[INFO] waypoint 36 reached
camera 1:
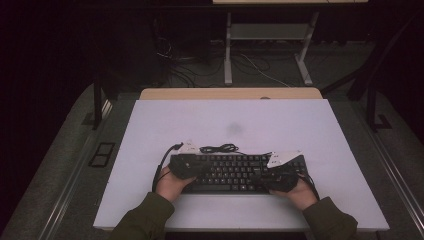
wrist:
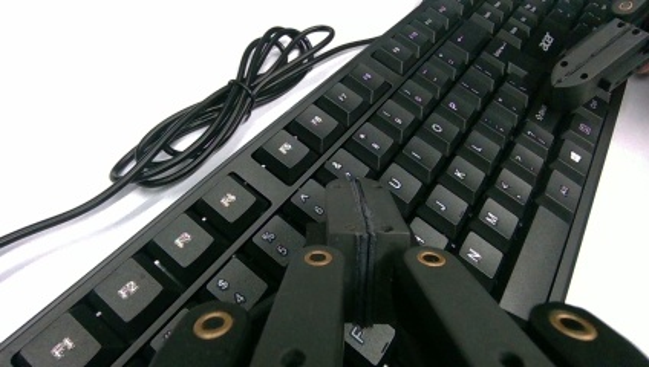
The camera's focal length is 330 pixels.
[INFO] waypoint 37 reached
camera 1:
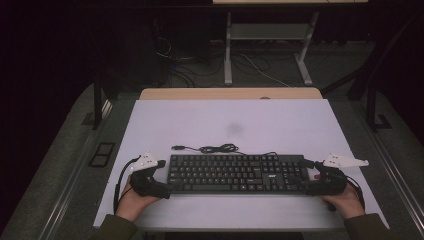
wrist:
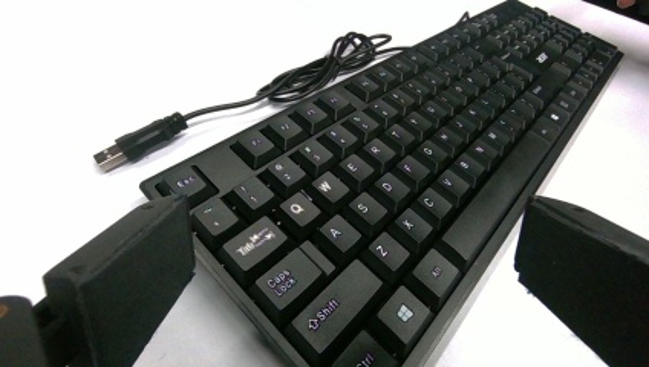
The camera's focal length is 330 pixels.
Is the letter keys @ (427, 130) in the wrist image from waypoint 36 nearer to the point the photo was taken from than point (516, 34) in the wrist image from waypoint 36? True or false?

true

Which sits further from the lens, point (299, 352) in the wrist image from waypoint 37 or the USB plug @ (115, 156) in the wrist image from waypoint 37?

The USB plug @ (115, 156) in the wrist image from waypoint 37 is further.

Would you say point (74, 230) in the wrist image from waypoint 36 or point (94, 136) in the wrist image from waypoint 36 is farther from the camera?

That's point (94, 136) in the wrist image from waypoint 36.

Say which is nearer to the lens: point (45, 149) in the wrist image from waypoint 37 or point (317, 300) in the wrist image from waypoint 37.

That would be point (317, 300) in the wrist image from waypoint 37.

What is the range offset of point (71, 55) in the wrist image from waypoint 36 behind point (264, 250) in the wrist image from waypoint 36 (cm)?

About 5.6 centimeters.

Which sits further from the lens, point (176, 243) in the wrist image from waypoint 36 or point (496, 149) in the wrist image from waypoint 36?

Point (496, 149) in the wrist image from waypoint 36 is further away.

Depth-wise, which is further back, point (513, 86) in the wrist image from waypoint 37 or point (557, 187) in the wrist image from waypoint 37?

That's point (513, 86) in the wrist image from waypoint 37.

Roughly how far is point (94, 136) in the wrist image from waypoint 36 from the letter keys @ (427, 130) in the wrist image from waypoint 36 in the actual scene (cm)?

~14.3 centimeters

